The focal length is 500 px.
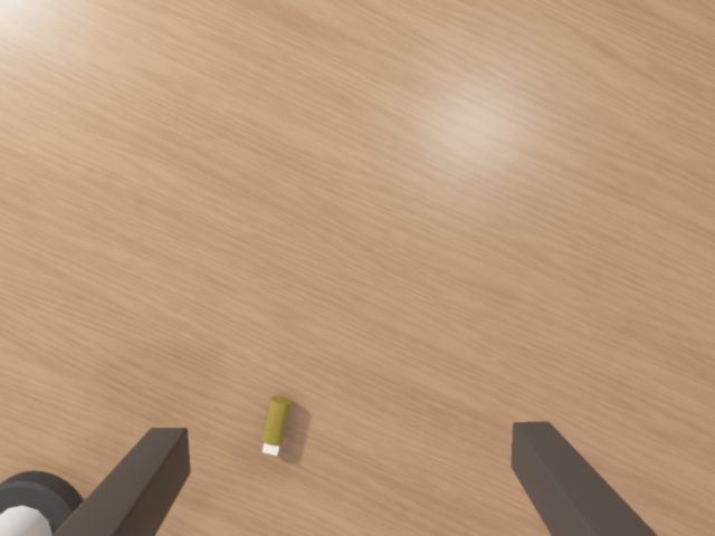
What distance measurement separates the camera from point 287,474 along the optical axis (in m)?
0.432

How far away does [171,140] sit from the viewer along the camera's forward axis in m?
0.404

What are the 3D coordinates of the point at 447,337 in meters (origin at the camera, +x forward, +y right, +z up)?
(0.419, 0.076, -0.059)

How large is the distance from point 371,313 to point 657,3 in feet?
1.096

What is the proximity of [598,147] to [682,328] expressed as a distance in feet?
0.552

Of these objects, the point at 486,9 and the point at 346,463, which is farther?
the point at 346,463

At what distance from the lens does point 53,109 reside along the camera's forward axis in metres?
0.403

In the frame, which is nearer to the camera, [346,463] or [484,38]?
[484,38]

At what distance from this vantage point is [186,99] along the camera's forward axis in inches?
15.78

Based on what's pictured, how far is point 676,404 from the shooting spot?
423mm

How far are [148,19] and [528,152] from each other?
0.323m

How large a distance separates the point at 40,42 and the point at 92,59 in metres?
0.043

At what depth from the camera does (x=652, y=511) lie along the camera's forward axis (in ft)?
1.420

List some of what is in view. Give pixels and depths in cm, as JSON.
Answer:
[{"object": "plug", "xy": [276, 423], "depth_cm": 41.1}]

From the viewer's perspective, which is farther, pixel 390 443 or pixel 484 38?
pixel 390 443

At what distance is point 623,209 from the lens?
0.407 meters

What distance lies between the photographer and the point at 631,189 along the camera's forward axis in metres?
0.405

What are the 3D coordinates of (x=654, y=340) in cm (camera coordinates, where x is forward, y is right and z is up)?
(41.7, 25.0, -6.1)
